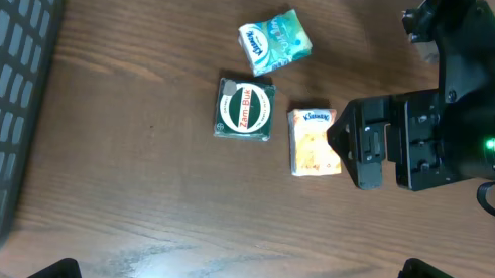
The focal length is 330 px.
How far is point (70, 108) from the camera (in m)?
0.366
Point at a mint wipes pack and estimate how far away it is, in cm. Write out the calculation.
Position in the image: (273, 40)
Edges: (246, 53), (303, 29)
Size in the image = sqrt((303 - 246)**2 + (53 - 29)**2) = 62 px
Physical size ~ 6.9 cm
Distance = focal length * physical size / size in the image = 330 * 6.9 / 62 = 36.7 cm
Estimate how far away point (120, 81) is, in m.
0.374
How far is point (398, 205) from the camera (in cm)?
39.5
